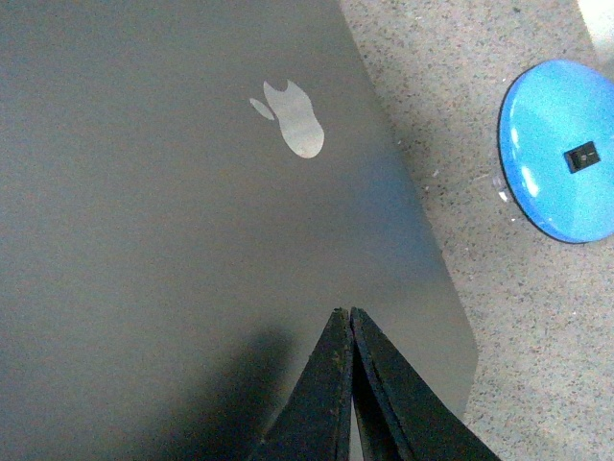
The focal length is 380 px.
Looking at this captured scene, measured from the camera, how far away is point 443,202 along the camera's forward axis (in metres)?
0.25

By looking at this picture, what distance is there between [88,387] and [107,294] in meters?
0.02

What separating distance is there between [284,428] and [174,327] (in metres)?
0.04

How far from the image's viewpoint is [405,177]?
0.737 feet

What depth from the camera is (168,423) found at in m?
0.08

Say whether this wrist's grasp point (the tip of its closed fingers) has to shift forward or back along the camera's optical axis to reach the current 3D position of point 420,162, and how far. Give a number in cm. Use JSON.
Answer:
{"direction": "forward", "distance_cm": 14.2}

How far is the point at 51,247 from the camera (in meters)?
0.08

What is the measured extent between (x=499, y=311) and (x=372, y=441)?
212 mm

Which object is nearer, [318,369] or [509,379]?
[318,369]

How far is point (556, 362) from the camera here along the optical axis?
26.6 centimetres

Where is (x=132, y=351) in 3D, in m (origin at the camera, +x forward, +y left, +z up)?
(0.078, 0.036, -0.024)

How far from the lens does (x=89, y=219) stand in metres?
0.08

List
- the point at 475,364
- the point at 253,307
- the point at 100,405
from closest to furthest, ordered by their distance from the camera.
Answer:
the point at 100,405 → the point at 253,307 → the point at 475,364

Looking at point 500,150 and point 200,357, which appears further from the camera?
point 500,150

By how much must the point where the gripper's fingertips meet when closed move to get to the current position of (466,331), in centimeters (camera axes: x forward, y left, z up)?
(13.0, -8.8, -3.6)

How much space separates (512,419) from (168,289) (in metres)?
0.25

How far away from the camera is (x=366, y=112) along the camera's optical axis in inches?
8.59

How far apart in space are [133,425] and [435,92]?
0.25 metres

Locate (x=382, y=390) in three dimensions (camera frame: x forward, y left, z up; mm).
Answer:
(70, -14, -29)

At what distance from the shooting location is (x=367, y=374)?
7.6 centimetres

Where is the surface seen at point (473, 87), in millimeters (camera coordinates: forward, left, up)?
(268, -117, 104)

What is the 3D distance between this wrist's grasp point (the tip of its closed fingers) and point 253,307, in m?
0.02

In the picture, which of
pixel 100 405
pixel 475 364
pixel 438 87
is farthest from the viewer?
pixel 438 87

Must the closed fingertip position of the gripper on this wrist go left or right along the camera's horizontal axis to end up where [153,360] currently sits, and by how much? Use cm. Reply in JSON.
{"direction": "left", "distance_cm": 4.1}

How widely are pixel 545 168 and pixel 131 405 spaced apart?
28.1 cm

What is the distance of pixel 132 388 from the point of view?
0.08 m

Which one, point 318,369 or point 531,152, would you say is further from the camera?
point 531,152
